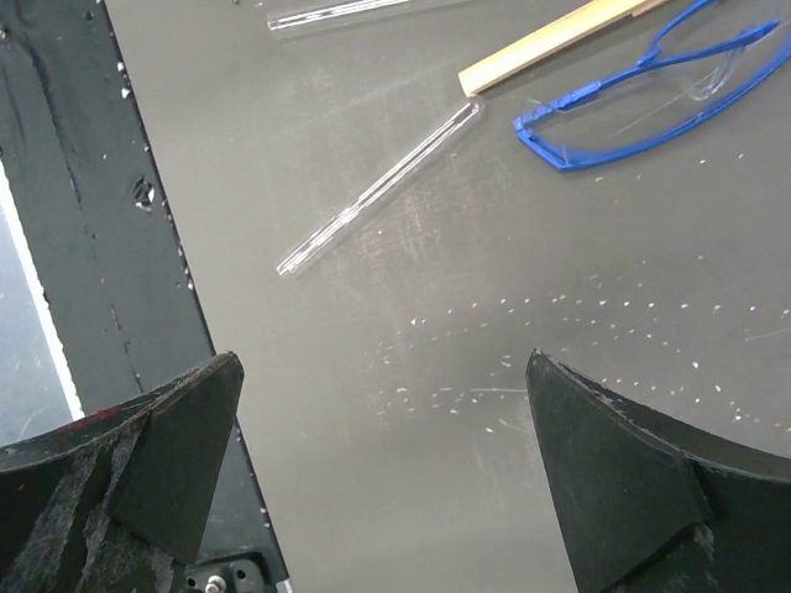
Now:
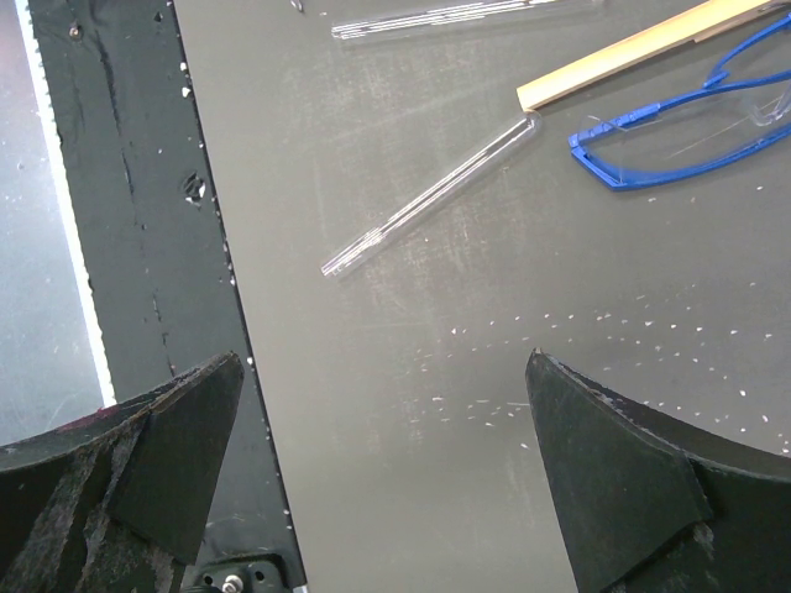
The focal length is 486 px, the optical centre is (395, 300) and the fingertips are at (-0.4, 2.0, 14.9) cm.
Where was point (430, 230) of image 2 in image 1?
[383, 222]
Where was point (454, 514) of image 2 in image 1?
[426, 501]
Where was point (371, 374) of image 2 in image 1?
[335, 370]
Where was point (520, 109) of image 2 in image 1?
[463, 94]
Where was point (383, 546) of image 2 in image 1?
[360, 537]
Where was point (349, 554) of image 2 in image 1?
[327, 546]
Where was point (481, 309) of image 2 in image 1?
[438, 298]
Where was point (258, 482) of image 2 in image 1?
[233, 483]
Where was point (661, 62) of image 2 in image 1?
[602, 38]
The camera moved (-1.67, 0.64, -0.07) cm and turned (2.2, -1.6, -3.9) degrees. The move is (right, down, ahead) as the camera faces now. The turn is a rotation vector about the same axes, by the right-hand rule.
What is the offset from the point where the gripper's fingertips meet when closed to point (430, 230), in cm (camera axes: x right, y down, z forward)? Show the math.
Match in image 1: (383, 222)
Lens distortion: small
With the camera's turn undone = (383, 222) rotated by (-2.2, 1.6, 3.9) degrees = (401, 241)
Disparity in x = 401 - 430 = -29 px
Pixels from centre = 401 - 395 = 6 px
Depth = (focal length * move right - pixels from centre * move ahead) / disparity = (486 * (-1.67) - 6 * (-0.07)) / (-29) = (-811.62 - (-0.42)) / (-29) = -811.2 / (-29) = 28.0 cm
Right of the camera = (x - centre x) * depth / focal length = (430 - 395) * 28.0 / 486 = 2.0 cm
Down from the camera = (y - centre y) * depth / focal length = (230 - 300) * 28.0 / 486 = -4.0 cm
Offset = (right, down, depth) - fingertips = (2.0, -4.0, 28.0) - (-0.4, 2.0, 14.9) = (2.4, -6.0, 13.1) cm
If I closed now, would that point be between the fingertips? no
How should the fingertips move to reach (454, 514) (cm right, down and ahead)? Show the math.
Match in image 1: (426, 501)
Lens distortion: small
With the camera's turn undone = (426, 501) rotated by (-2.2, 1.6, 3.9) degrees = (426, 526)
Disparity in x = 426 - 454 = -28 px
Pixels from centre = 426 - 395 = 31 px
Depth = (focal length * move right - pixels from centre * move ahead) / disparity = (486 * (-1.67) - 31 * (-0.07)) / (-28) = (-811.62 - (-2.17)) / (-28) = -809.45 / (-28) = 28.9 cm
Right of the camera = (x - centre x) * depth / focal length = (454 - 395) * 28.9 / 486 = 3.5 cm
Down from the camera = (y - centre y) * depth / focal length = (514 - 300) * 28.9 / 486 = 12.7 cm
Offset = (right, down, depth) - fingertips = (3.5, 12.7, 28.9) - (-0.4, 2.0, 14.9) = (3.9, 10.7, 14.0) cm
If I closed now, would that point be between the fingertips? no
